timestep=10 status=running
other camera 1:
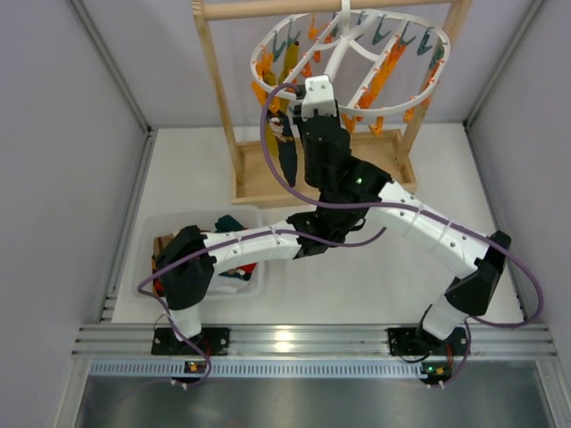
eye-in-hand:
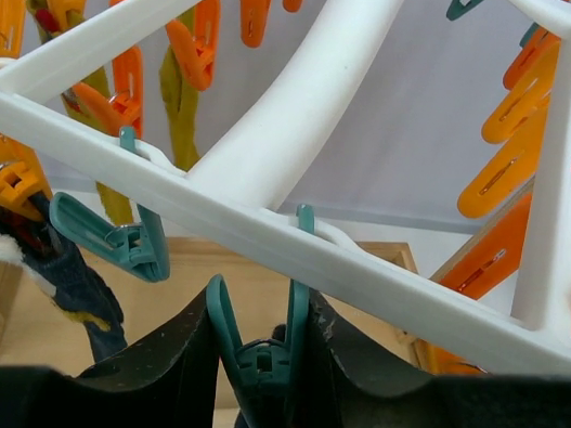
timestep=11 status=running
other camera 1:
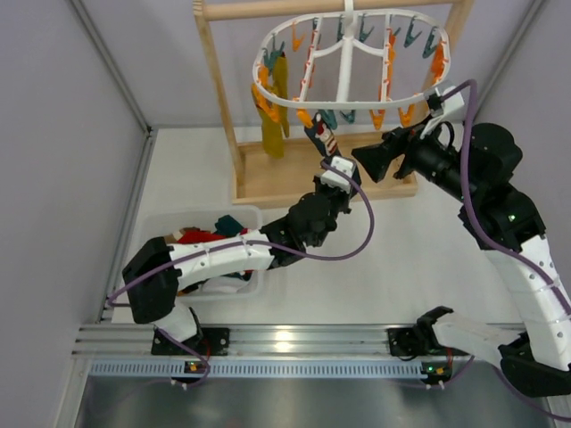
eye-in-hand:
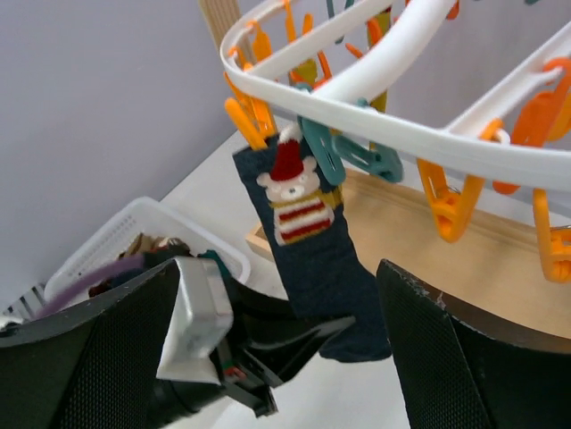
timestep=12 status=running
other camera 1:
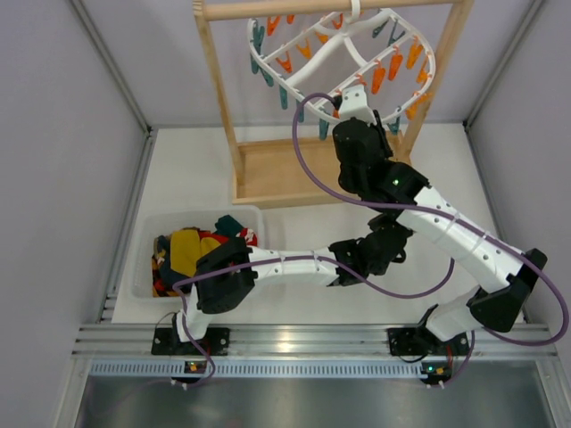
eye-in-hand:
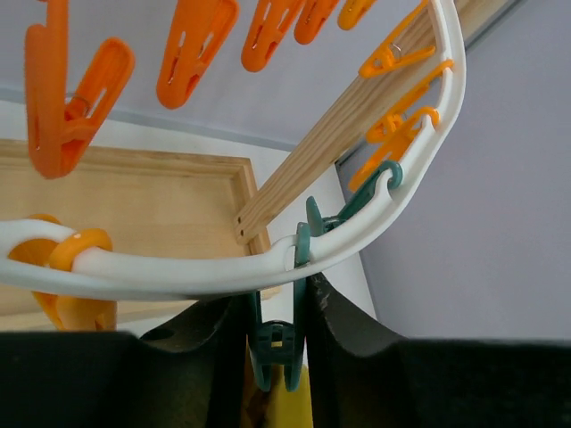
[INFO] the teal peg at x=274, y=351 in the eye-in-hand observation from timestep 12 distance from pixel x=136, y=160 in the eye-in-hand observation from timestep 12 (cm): 46.2
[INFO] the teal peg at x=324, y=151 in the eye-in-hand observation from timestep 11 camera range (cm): 24.3
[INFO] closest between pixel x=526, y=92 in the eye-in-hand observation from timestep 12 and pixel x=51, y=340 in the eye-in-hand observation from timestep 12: pixel x=51, y=340 in the eye-in-hand observation from timestep 12
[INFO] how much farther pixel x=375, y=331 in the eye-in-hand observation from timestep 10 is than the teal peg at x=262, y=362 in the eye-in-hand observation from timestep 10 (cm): 47.5
